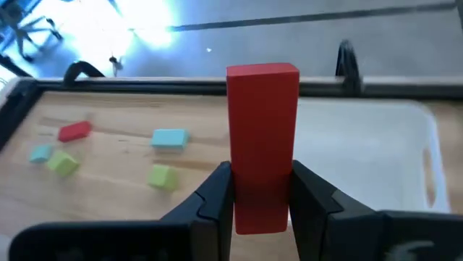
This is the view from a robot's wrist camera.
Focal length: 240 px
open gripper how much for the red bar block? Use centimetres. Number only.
2.4

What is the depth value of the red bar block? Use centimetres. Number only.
8.2

